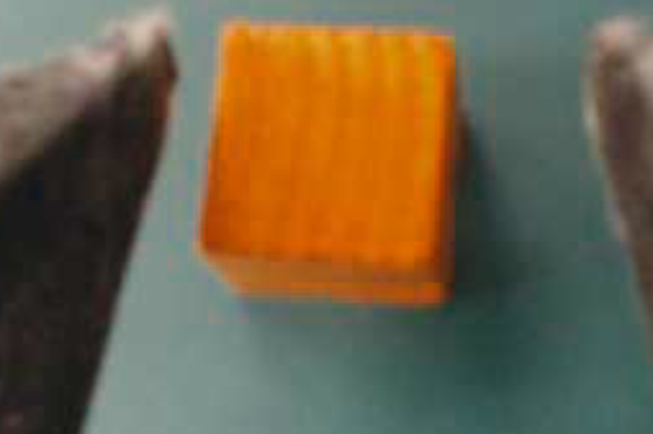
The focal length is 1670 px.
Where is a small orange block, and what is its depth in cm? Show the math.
Pixel: (338, 119)
Edge pixels: (209, 154), (453, 170)
Size in pixels = √((453 − 209)² + (170 − 154)²) = 245 px
Real size ≈ 2.1 cm
Depth = focal length × real size / size in pixels = 1670 × 2.1 / 245 = 14.3 cm
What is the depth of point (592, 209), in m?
0.169
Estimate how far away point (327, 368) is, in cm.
16.3
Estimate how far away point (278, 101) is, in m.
0.142
